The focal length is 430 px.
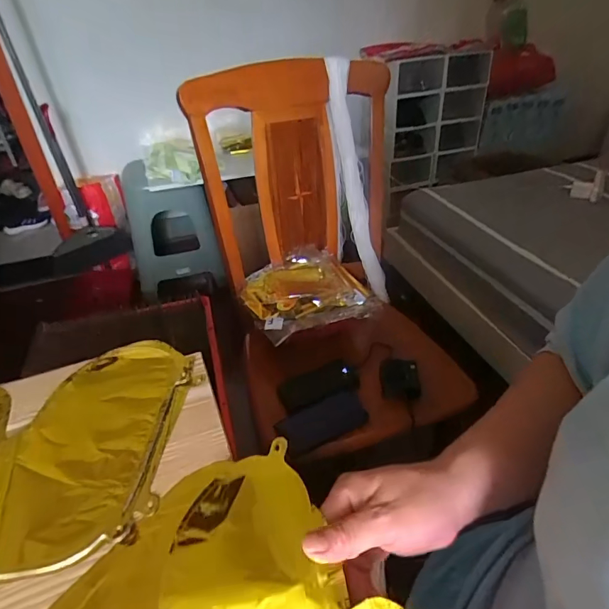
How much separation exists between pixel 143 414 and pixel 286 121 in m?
0.763

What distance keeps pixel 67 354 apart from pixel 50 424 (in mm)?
556

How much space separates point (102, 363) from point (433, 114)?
2.400 metres

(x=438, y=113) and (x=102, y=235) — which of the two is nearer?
(x=102, y=235)

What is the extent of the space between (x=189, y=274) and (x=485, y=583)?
1758 millimetres

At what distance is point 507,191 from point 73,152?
2026 mm

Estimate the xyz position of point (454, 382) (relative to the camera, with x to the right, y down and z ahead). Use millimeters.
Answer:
(369, 192, 1056)

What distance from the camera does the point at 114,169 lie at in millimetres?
2333

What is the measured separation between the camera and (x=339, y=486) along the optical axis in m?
0.301

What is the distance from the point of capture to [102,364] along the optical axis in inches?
18.51

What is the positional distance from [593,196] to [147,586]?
78.59 inches

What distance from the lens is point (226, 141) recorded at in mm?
2117

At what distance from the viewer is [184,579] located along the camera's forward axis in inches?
11.71

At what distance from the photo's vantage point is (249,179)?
1751mm

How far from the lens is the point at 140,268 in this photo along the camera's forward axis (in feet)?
6.638

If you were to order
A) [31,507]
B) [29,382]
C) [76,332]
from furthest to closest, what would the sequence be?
[76,332] → [29,382] → [31,507]

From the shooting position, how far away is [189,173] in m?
1.629

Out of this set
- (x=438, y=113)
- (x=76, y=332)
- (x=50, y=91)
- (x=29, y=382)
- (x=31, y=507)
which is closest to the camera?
(x=31, y=507)

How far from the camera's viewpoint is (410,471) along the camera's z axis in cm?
29.7

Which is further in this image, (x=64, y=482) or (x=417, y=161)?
(x=417, y=161)

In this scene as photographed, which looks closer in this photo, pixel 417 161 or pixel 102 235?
pixel 102 235

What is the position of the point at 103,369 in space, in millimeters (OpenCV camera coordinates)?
(-217, 70, 464)

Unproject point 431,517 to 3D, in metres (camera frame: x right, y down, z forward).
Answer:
(0.081, 0.136, 0.277)
